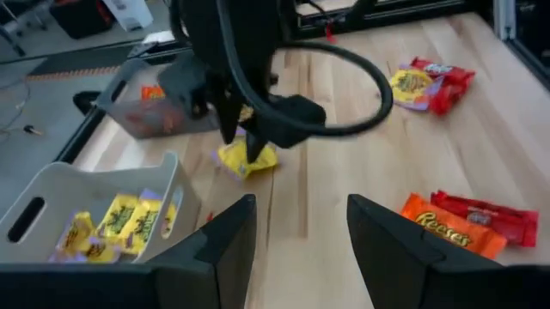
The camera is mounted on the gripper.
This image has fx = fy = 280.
hey, in this photo is the yellow packet located at x=125, y=202 on the left or right side of the orange packet located at x=474, y=237?
=> left
Looking at this photo, which direction (right or left) should the gripper shift to line up with the red candy packet located at x=514, y=223?
=> right
For the gripper to reach the red candy packet located at x=514, y=223, is the correct image-space direction down or up?
=> down
